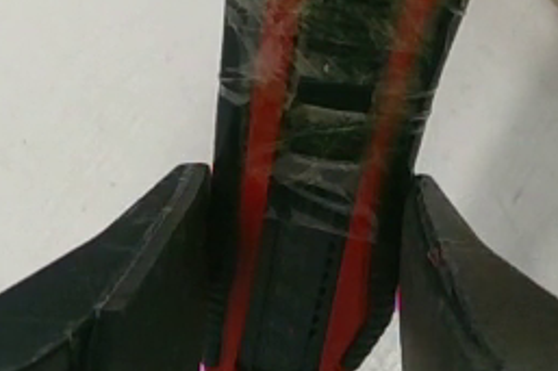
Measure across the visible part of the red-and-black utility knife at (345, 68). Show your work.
Actual span ≈ 3.1 cm
Endpoints: (222, 56), (436, 77)
Span in pixels = √((436 - 222)² + (77 - 56)²) = 215 px
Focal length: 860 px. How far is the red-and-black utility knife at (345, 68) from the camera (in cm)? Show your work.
Distance = focal length × actual span / span in pixels = 860 × 3.1 / 215 = 12.4 cm
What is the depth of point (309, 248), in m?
0.135
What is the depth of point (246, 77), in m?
0.125
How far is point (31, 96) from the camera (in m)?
0.388
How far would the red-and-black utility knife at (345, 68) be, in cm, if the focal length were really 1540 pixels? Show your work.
Distance = focal length × actual span / span in pixels = 1540 × 3.1 / 215 = 22.2 cm
